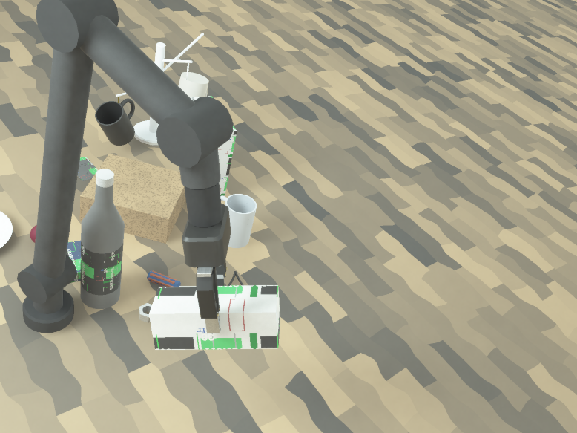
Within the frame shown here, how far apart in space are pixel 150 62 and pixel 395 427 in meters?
0.79

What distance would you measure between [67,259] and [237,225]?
1.308 ft

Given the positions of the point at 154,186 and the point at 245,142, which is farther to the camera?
the point at 245,142

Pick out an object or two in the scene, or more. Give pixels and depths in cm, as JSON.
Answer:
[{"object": "mug", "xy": [120, 128], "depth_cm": 155.5}, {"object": "screwdriver", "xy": [162, 279], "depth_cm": 133.3}, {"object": "box", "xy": [236, 315], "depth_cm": 94.5}]

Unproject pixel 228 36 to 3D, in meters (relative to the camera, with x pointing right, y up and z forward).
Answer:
(-0.216, 0.644, 2.319)

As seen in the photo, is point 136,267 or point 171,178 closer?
point 136,267

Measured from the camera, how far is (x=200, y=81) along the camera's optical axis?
1.62 metres

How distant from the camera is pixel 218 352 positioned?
4.090 feet

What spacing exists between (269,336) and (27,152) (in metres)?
0.93

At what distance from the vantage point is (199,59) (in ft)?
7.01

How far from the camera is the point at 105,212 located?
113.8 cm

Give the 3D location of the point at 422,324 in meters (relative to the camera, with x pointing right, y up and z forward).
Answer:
(0.292, -0.234, 1.419)

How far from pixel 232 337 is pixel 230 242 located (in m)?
0.52

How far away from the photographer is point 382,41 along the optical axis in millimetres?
2574

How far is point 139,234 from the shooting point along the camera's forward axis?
1438 mm

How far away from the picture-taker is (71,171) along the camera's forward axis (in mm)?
976

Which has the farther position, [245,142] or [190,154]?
[245,142]

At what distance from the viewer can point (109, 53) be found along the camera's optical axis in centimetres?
80.4
